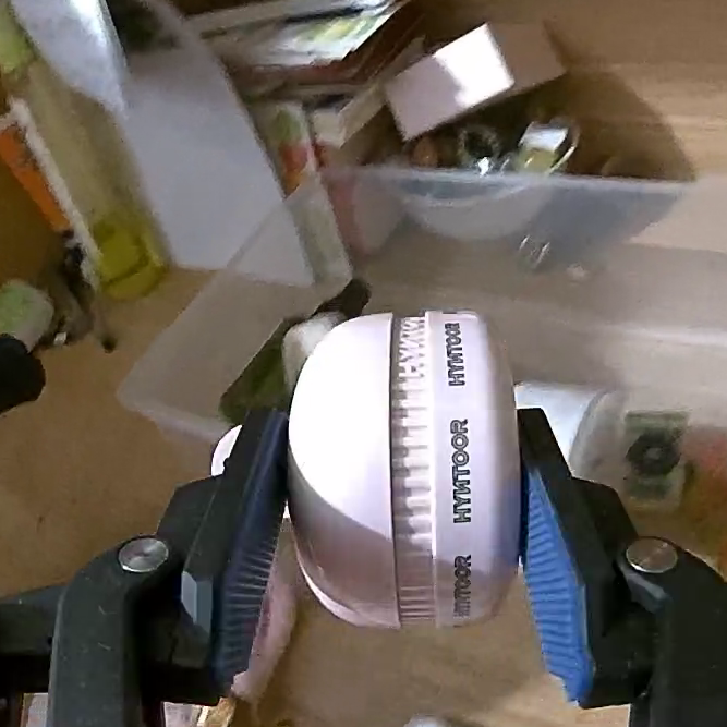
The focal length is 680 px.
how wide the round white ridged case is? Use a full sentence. Width-wise, the round white ridged case comes in at 3.6 centimetres.
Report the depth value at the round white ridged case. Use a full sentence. From the look of it, the round white ridged case is 9.7 centimetres from the camera.
